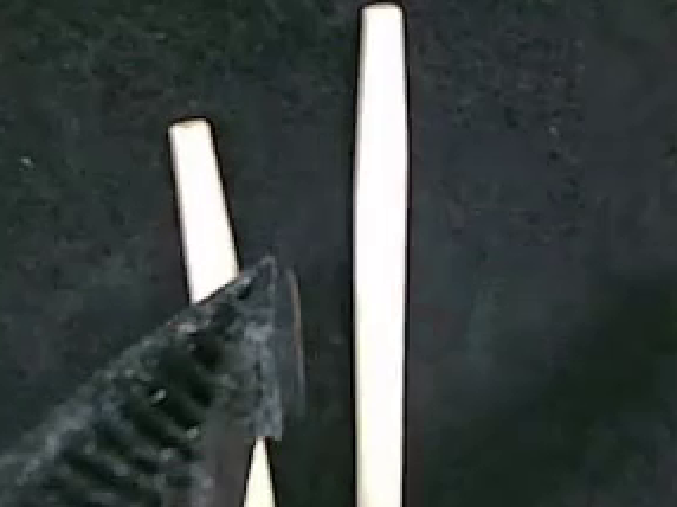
Input: For the spot at x=204, y=498 and the spot at x=495, y=399, which is farther from the camera? Answer in a sentence.
Output: Ranking the spot at x=204, y=498 and the spot at x=495, y=399 by depth, the farther comes out as the spot at x=495, y=399.
Input: Quick one: depth of the spot at x=645, y=302 (metres)? No need to be exact. Answer in a sentence.
Output: The estimated depth of the spot at x=645, y=302 from the camera is 0.14 meters.
Input: Does the spot at x=652, y=39 fall at a range of less than 0.09 meters from the camera? True or false?
Output: false
Input: What depth would a depth sensor at the camera report for the spot at x=5, y=103 (metres)? No need to be exact. Tell me briefly.
Output: The camera depth at the spot at x=5, y=103 is 0.12 meters.
Input: Could you work out the distance between the spot at x=495, y=399 and the spot at x=5, y=103 (metres)? No need to be exact. Answer in a sentence.
Output: As the crow flies, the spot at x=495, y=399 to the spot at x=5, y=103 is 0.07 meters.
Input: Tell me the distance from the camera to the spot at x=81, y=86. [metres] No need to be exact. Answer in a sentence.
Output: The distance between the lens and the spot at x=81, y=86 is 0.12 meters.
Input: How far is the spot at x=422, y=29 from me, looking through this camera (metres)? No need to be exact. Answer in a sentence.
Output: The distance between the lens and the spot at x=422, y=29 is 0.12 meters.
